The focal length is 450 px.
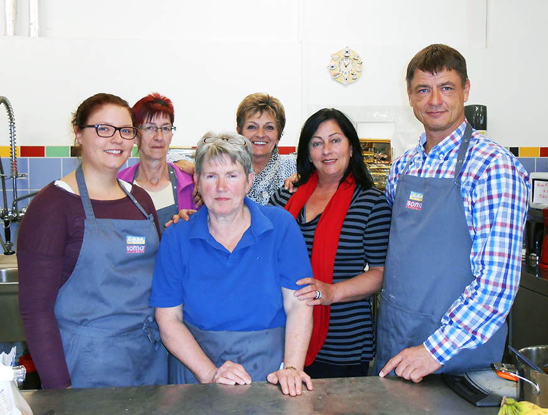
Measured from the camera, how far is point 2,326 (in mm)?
2770

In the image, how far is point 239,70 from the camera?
367cm

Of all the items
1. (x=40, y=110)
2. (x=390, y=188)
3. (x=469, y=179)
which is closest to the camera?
(x=469, y=179)

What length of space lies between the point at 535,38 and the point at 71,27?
154 inches

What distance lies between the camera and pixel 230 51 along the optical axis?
3.65m

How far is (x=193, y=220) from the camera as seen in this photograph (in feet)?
5.41

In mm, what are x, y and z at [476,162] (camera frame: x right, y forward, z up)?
(651, 1441, 144)

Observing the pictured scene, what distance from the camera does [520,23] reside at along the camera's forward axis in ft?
12.8

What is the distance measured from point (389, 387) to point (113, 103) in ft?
4.32

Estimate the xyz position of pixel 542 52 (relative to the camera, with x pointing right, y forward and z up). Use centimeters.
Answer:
(234, 390, 135)

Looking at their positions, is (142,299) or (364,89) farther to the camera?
(364,89)

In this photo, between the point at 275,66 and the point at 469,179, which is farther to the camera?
the point at 275,66

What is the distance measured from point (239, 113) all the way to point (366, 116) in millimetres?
1749

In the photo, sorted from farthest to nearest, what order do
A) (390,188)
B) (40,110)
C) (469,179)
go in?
(40,110) → (390,188) → (469,179)

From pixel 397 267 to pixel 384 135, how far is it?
2.43 m

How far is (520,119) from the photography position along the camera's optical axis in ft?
13.0

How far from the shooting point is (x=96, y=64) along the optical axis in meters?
3.52

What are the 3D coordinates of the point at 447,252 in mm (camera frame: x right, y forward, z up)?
(570, 1468, -148)

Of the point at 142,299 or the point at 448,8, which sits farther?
the point at 448,8

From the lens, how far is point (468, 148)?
4.92 ft

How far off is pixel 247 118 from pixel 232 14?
6.03ft

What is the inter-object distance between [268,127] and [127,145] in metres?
0.88

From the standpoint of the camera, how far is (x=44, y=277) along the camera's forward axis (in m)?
1.43
